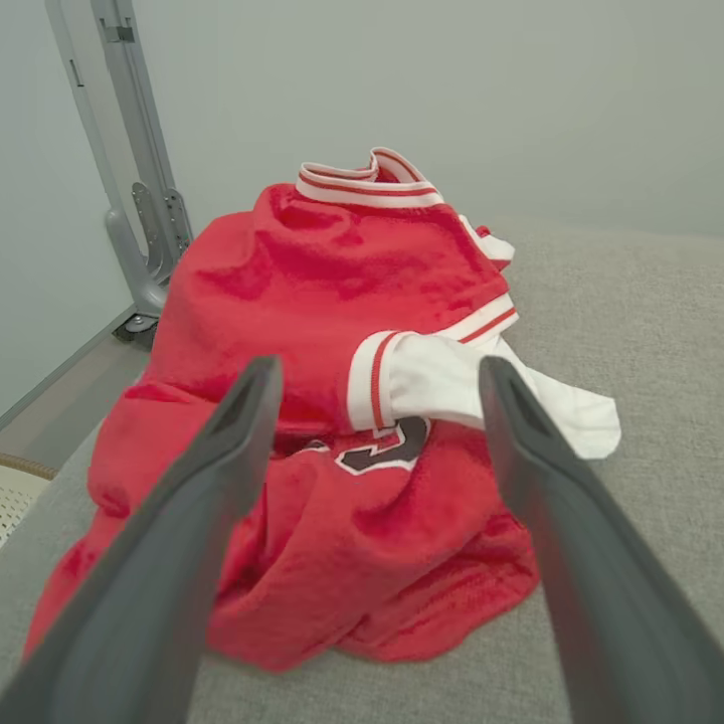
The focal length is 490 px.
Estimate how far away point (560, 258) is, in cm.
36.9
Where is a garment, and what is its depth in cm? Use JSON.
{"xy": [341, 280], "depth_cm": 26.4}
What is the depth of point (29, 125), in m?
0.575
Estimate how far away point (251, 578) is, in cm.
16.0
